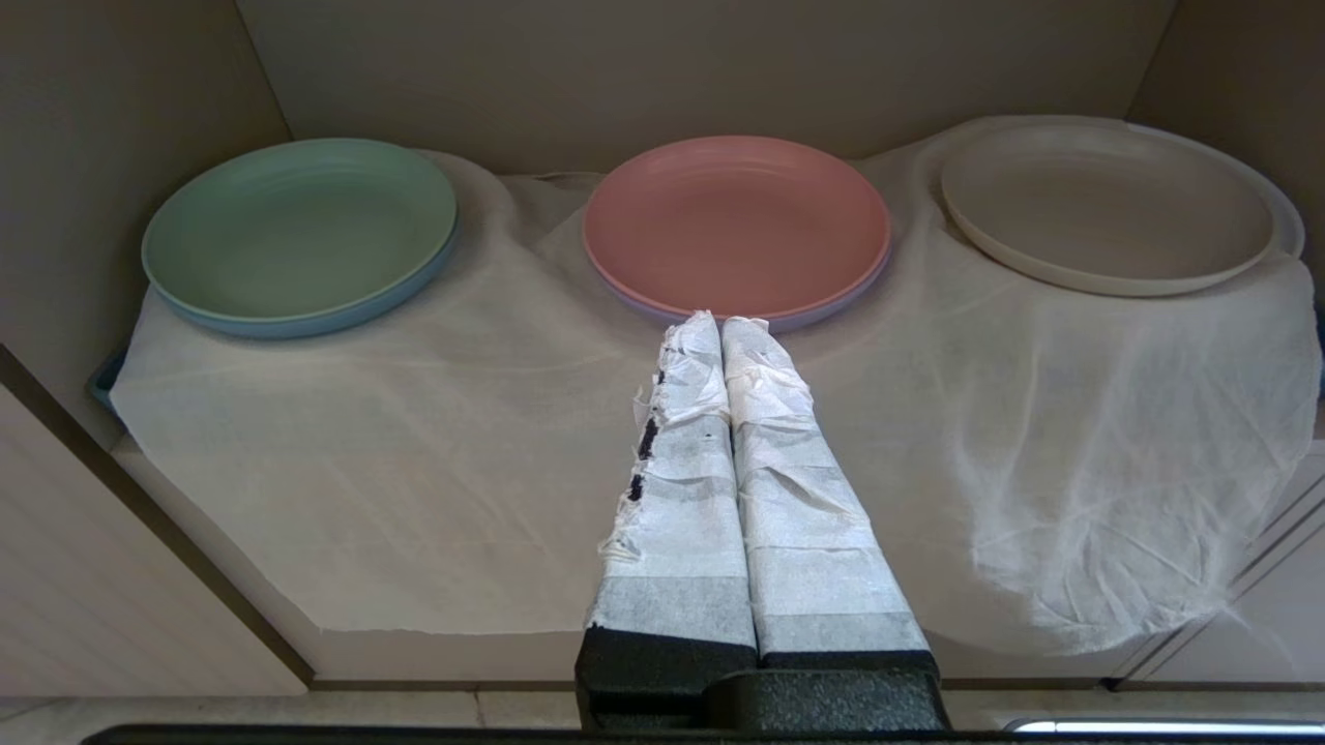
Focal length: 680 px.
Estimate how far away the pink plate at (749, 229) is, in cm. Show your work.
Physical span ≈ 19.9 cm
Edge pixels: (586, 212), (888, 245)
Apparent span = √((888 − 586)² + (245 − 212)²) = 304 px
Distance from the camera = focal length × physical span / apparent span = 680 × 19.9 / 304 = 44.5 cm
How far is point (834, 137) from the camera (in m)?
0.65
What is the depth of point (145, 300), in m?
0.43
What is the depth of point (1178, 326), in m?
0.40
